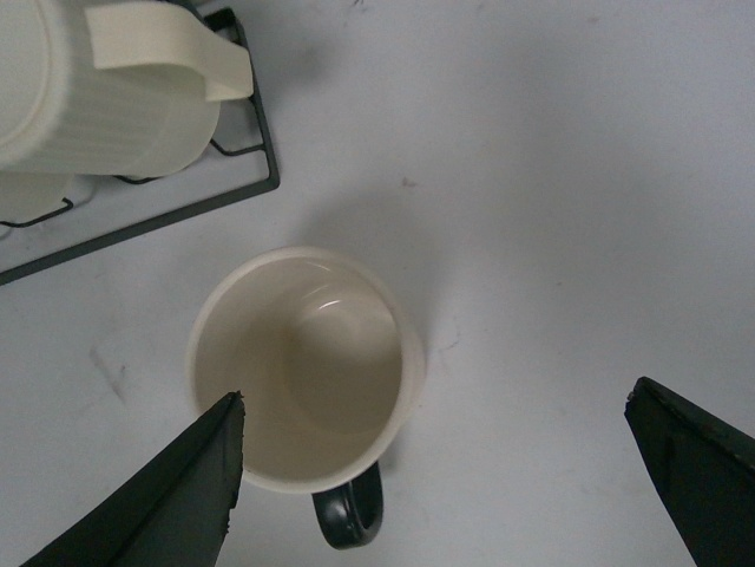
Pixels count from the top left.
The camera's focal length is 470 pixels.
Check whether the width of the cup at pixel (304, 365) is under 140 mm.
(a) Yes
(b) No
(a) Yes
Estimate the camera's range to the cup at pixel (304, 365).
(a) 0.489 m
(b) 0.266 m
(b) 0.266 m
